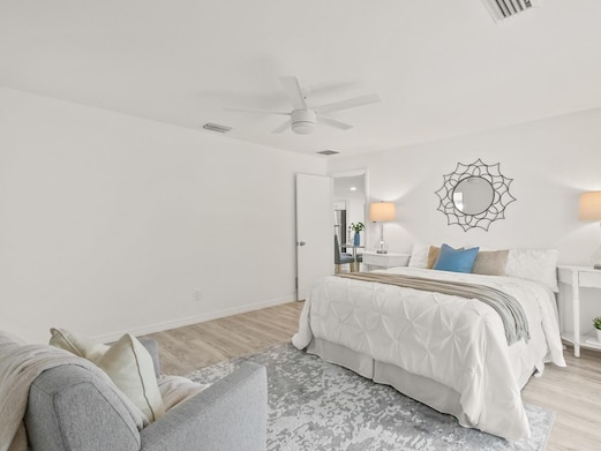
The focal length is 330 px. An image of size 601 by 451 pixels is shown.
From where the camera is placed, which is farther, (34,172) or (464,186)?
(464,186)

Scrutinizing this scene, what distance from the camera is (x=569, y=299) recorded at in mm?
3378

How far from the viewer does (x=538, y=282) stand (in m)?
3.25

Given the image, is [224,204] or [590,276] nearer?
[590,276]

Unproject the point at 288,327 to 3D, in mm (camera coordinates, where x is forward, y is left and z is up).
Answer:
(4086, 134, -1255)

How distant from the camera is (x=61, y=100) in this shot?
10.8 ft

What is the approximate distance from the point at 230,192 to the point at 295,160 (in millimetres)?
1353

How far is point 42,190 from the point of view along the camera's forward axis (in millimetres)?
3210

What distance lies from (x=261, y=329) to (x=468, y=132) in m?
3.62

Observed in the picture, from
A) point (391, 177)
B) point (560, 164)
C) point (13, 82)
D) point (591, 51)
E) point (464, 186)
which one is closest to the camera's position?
point (591, 51)

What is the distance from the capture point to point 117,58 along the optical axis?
2469mm

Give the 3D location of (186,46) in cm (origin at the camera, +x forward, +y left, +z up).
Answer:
(230, 78, 123)

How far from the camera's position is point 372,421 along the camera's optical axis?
210 cm

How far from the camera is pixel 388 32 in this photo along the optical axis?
207 cm

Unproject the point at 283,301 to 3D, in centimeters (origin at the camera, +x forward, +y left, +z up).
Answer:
(524, 26, -121)

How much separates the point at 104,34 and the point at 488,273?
3.96 metres

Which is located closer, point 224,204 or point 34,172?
point 34,172

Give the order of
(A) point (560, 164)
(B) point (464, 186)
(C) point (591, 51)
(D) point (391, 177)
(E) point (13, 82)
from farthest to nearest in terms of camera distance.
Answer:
(D) point (391, 177)
(B) point (464, 186)
(A) point (560, 164)
(E) point (13, 82)
(C) point (591, 51)

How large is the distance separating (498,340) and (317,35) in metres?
2.25

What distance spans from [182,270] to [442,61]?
3556mm

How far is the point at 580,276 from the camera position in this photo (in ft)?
9.86

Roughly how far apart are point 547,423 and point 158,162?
14.0ft

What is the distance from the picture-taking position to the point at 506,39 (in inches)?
83.1
